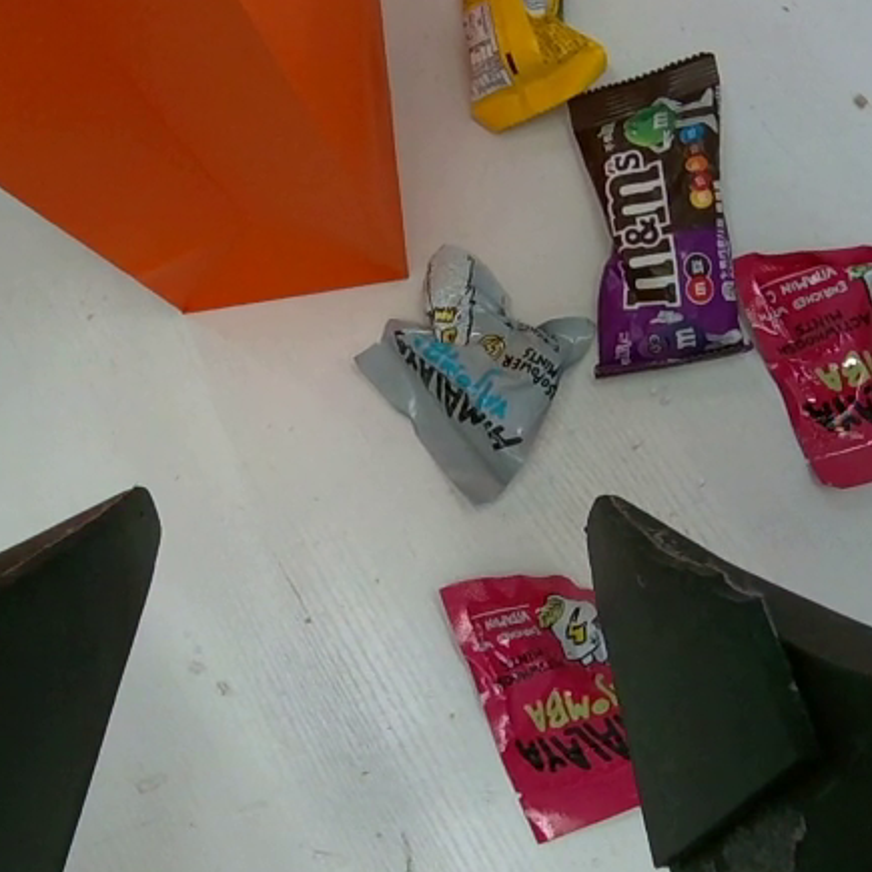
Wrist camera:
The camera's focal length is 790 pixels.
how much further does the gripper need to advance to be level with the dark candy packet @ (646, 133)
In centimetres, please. 22.4 cm
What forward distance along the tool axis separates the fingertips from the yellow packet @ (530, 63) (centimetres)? 25.4 cm
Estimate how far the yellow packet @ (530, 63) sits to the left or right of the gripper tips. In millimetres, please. Right: 59 mm
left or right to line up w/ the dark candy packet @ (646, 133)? Right
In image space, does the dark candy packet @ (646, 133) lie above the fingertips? Yes
